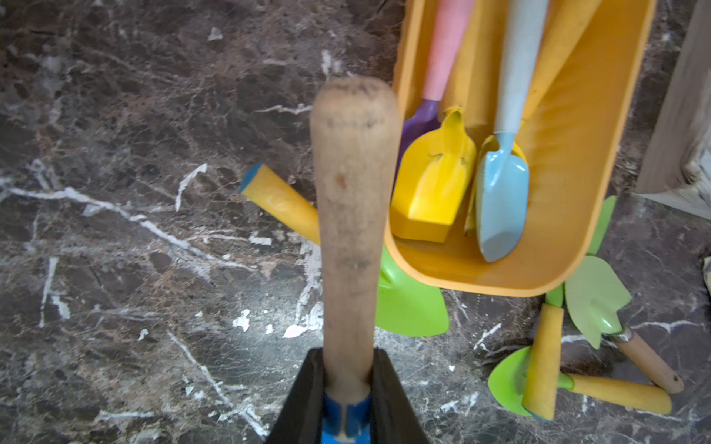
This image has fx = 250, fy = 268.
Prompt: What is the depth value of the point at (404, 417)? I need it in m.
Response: 0.062 meters.

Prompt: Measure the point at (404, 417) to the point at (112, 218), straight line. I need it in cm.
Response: 23.8 centimeters.

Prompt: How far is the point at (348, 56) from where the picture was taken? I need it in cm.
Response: 20.2 centimeters.

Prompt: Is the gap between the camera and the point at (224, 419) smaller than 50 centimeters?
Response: Yes.

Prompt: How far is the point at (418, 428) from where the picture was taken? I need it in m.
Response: 0.061 meters.

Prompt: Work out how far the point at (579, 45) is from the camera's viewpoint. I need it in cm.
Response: 18.7 centimeters.

